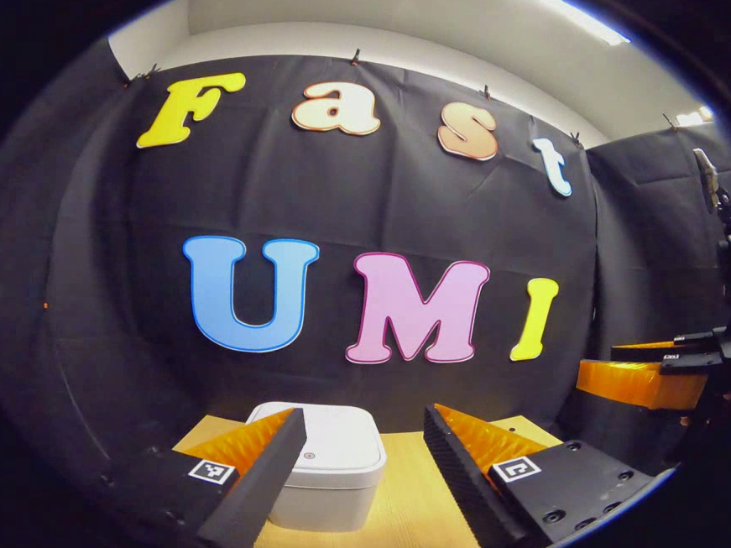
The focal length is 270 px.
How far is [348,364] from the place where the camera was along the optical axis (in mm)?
646

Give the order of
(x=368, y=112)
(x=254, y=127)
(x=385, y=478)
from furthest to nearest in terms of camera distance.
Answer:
1. (x=368, y=112)
2. (x=254, y=127)
3. (x=385, y=478)

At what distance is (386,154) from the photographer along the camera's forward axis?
0.648 m

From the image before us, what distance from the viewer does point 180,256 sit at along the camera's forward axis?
0.541 metres

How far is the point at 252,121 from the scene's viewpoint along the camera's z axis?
1.871 feet

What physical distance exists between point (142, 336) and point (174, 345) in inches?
4.45

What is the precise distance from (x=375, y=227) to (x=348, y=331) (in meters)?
0.292

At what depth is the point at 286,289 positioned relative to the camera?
0.600 m

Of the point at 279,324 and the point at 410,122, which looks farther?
the point at 410,122

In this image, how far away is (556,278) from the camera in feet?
2.457

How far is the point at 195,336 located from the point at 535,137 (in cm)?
137.7

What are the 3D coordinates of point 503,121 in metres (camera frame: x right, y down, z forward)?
(0.505, -0.640, 0.736)

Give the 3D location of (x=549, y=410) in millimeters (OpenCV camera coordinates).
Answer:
(776, 643, 789)

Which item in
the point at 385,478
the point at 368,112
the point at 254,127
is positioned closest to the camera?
the point at 385,478

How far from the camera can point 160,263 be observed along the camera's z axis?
0.529 m

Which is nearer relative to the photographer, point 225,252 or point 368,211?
point 225,252

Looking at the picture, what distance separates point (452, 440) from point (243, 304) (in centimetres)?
58.4

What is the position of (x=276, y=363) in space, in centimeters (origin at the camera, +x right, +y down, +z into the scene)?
(-22.5, 25.6, 61.6)

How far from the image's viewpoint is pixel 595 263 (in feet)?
2.558

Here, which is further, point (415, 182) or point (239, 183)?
point (415, 182)

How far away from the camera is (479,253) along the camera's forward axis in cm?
69.3

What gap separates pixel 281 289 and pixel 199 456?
21.45 inches

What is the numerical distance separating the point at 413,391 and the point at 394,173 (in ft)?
2.224
